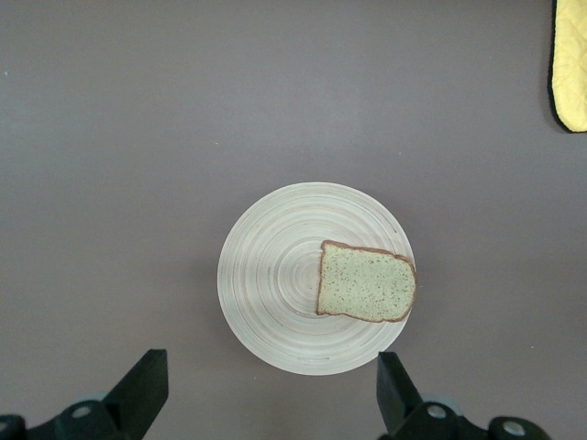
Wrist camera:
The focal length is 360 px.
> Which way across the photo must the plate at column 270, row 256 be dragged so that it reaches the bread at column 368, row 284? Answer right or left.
Right
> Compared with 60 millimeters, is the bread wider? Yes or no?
Yes
